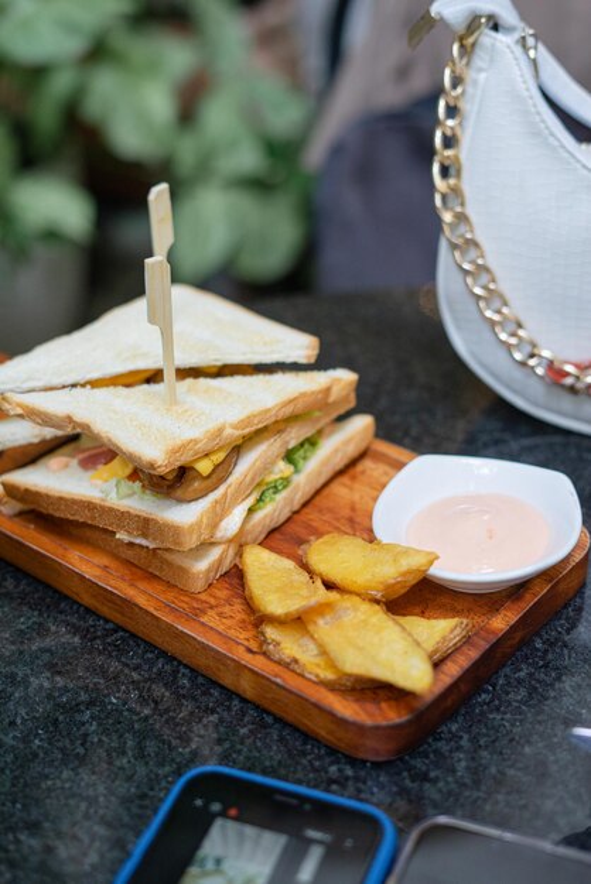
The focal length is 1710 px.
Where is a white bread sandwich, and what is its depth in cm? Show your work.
Position in the image: (249, 520)
Edges: (139, 565), (373, 432)
Size in pixels = √((373 - 139)² + (565 - 432)²) = 269 px
Actual size ≈ 10.7 cm
Distance from the camera = focal length × actual size / size in pixels = 1710 × 10.7 / 269 = 68.0 cm
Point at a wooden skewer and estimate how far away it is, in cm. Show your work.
Position in the image: (161, 281)
Edges: (156, 185), (170, 403)
Size in pixels = √((170 - 156)² + (403 - 185)²) = 218 px
Actual size ≈ 8.0 cm
Distance from the camera = focal length × actual size / size in pixels = 1710 × 8.0 / 218 = 62.8 cm
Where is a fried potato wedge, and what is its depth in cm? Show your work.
Position in the image: (366, 565)
Edges: (304, 557), (426, 572)
Size in pixels = √((426 - 304)² + (572 - 557)²) = 123 px
Actual size ≈ 4.4 cm
Distance from the camera = focal length × actual size / size in pixels = 1710 × 4.4 / 123 = 61.2 cm
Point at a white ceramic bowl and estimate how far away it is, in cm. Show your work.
Position in the image: (480, 482)
Edges: (379, 496), (581, 520)
Size in pixels = √((581 - 379)² + (520 - 496)²) = 203 px
Actual size ≈ 7.9 cm
Distance from the camera = focal length × actual size / size in pixels = 1710 × 7.9 / 203 = 66.5 cm
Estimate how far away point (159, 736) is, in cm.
59.9
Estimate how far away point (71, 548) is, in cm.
67.5
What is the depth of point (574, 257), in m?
0.717
